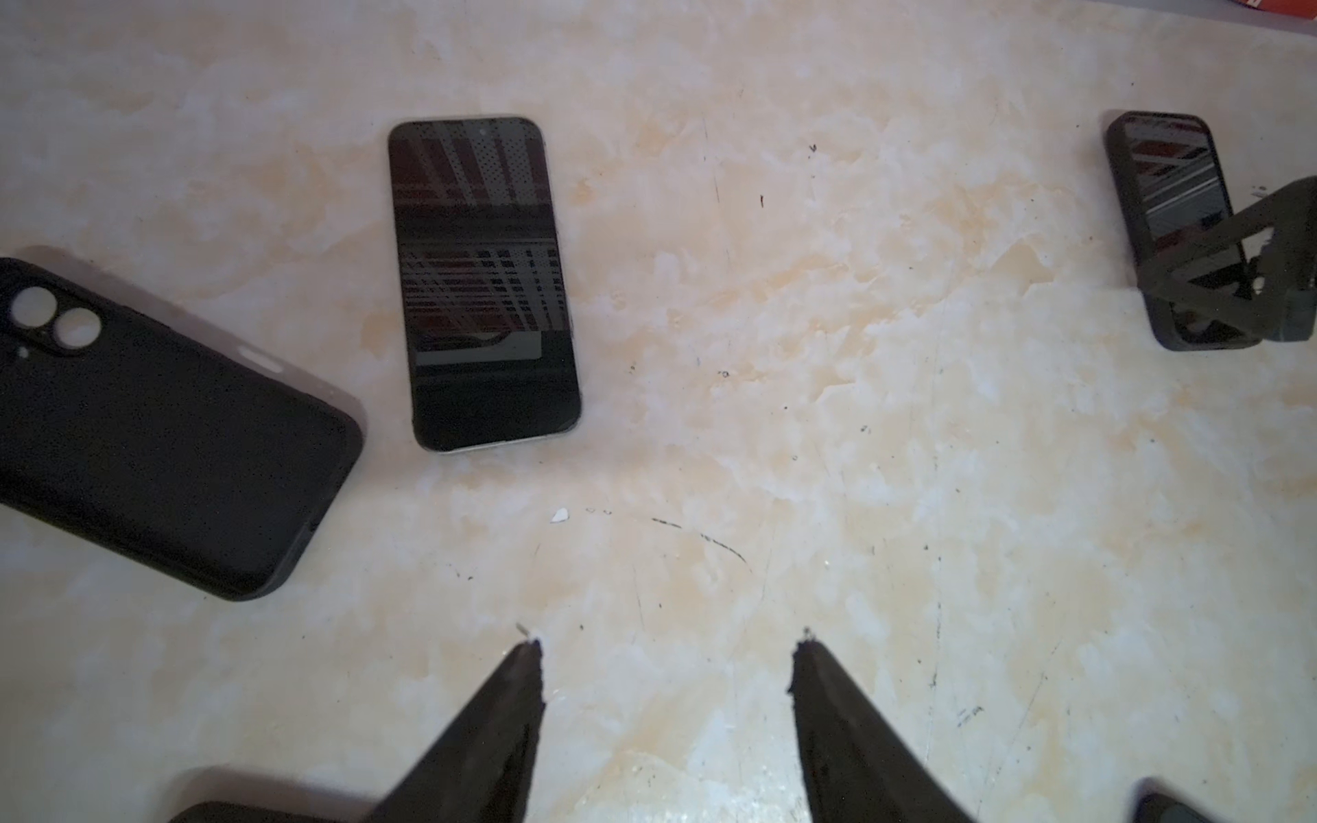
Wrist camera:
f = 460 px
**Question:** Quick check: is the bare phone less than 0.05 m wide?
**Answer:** No.

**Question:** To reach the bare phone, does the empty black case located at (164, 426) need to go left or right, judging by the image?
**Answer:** Right.

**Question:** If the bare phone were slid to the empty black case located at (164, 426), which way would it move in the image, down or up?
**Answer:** Down.

